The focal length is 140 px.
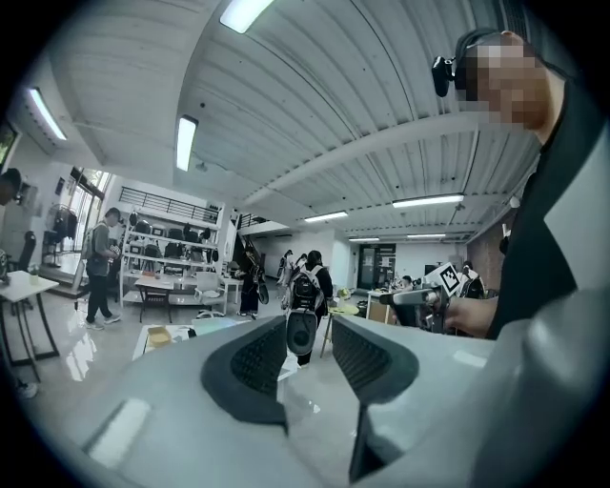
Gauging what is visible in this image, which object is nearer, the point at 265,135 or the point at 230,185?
the point at 265,135

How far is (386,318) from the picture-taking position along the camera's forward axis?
2965 mm

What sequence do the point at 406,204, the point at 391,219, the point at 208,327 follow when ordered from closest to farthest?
the point at 208,327
the point at 406,204
the point at 391,219

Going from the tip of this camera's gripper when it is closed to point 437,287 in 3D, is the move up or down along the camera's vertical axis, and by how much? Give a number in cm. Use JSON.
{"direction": "down", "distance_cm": 3.7}

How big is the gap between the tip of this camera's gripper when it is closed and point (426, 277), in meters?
0.322

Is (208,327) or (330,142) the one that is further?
(330,142)

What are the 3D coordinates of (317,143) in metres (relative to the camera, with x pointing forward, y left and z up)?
(1.697, -0.141, 1.390)

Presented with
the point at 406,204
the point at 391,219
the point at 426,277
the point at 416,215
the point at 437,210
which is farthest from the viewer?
the point at 391,219

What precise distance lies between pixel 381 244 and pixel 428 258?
1754 millimetres

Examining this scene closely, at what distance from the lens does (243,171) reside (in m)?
2.466

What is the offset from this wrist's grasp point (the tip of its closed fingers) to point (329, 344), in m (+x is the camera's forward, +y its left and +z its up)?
(2.000, -0.356, -1.582)

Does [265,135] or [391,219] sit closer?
[265,135]

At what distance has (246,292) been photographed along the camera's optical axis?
2807mm

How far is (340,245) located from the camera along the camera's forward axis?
4.994 meters

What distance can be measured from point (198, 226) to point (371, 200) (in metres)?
3.934

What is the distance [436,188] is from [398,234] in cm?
260.6

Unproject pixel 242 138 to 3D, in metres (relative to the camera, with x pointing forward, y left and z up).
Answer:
(1.640, 0.907, 1.512)

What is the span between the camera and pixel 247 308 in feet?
9.193

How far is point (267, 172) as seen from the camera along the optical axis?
2.508 m

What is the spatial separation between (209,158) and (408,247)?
19.995 ft

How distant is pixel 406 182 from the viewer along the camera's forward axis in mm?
2162

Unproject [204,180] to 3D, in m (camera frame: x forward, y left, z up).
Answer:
(2.771, 2.400, 1.538)

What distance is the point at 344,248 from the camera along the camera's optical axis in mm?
5084

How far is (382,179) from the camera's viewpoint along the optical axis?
7.294 ft

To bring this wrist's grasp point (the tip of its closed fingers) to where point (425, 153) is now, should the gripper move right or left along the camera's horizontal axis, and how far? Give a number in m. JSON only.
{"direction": "right", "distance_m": 1.590}

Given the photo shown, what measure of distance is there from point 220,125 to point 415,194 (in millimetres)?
3533

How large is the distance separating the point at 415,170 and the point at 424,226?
305.6cm
